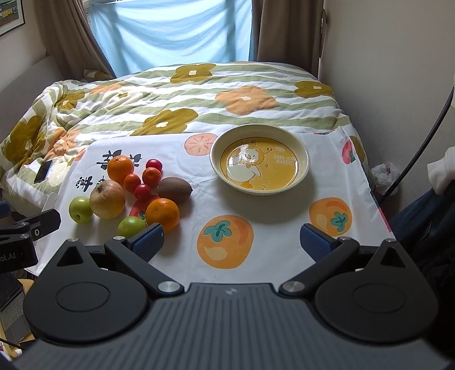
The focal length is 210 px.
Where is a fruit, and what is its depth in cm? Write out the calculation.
Location: (161, 211)
Opposite edges: (147, 207), (179, 221)
Apparent size = √((179 - 147)² + (221 - 207)²) = 35 px
Actual size ≈ 5.7 cm
Depth = focal length · actual size / apparent size = 210 · 5.7 / 35 = 34.2 cm
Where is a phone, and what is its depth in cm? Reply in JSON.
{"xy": [48, 165], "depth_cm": 73.9}
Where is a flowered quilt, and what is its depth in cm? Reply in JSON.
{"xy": [206, 96], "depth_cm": 99.8}
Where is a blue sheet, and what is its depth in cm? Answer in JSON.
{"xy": [139, 35], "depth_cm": 131.0}
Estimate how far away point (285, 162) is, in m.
0.436
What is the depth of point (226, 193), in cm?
39.5
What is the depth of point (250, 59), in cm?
152.4
